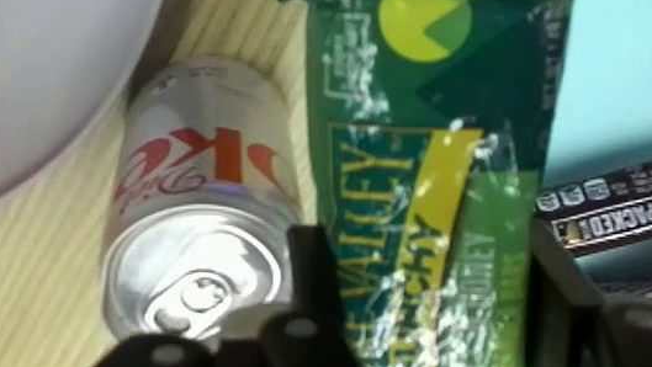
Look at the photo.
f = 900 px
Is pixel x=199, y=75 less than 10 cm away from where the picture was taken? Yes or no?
no

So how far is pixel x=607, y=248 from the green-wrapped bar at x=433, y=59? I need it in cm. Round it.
19 cm

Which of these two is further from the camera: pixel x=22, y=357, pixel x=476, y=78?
pixel x=22, y=357

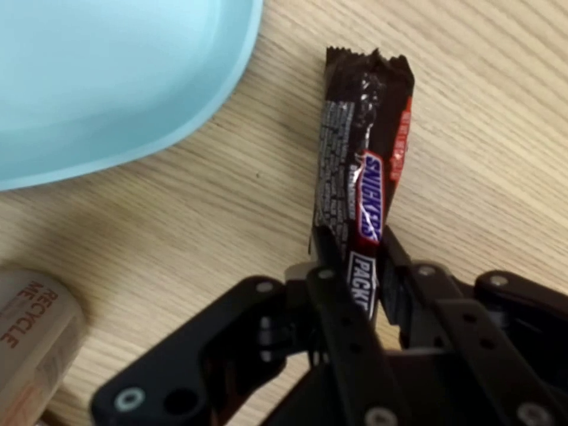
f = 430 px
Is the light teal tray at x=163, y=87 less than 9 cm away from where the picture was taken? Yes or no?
no

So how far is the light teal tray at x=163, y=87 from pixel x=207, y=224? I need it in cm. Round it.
6 cm

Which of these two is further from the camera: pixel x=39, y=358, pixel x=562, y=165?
pixel x=562, y=165

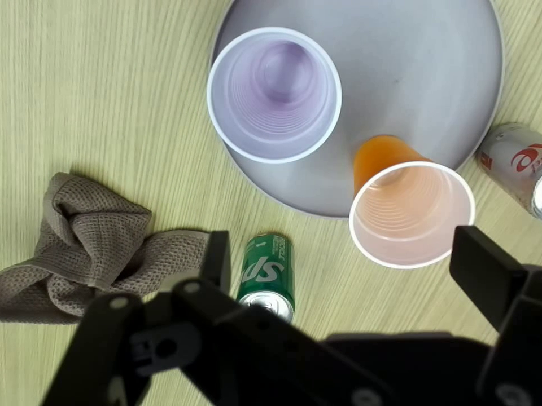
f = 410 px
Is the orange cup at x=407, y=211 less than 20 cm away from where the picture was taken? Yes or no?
no

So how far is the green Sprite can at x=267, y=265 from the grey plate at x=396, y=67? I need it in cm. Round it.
22 cm

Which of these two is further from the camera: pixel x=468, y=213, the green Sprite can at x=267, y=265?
the green Sprite can at x=267, y=265

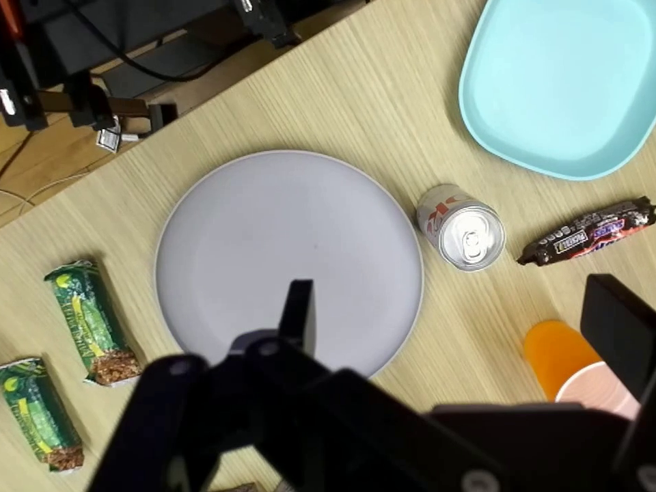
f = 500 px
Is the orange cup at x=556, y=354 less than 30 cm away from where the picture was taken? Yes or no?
no

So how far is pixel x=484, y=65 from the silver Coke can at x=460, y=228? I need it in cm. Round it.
17 cm

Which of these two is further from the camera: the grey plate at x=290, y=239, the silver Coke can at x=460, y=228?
the grey plate

